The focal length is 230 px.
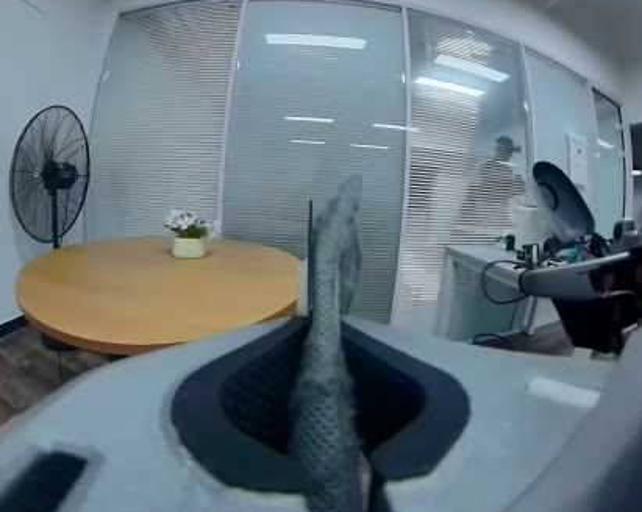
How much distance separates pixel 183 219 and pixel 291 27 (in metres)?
1.334

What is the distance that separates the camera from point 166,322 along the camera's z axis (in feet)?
1.405

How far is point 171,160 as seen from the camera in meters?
1.188

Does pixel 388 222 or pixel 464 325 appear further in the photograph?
pixel 464 325

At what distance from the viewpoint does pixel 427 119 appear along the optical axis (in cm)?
123.9

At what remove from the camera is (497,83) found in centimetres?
120.0

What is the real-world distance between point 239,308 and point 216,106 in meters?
1.225

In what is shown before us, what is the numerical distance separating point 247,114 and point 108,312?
1.211 metres

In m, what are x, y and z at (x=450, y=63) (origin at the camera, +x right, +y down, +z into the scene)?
(0.919, -1.261, 1.146)

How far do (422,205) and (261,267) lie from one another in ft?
3.455

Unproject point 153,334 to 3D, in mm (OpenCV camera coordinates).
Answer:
(-300, 158, 381)

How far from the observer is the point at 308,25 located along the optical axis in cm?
102.0

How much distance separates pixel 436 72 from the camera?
116.0 cm

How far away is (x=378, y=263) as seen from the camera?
1447 mm

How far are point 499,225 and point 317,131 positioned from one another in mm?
1420

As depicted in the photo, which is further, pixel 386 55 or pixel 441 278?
pixel 441 278

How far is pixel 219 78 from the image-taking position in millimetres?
1078

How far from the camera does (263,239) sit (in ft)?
4.450

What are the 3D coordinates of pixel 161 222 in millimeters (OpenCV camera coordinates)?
(-990, -172, 1285)

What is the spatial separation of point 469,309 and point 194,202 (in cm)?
195.9

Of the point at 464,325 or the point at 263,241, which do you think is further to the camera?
the point at 464,325
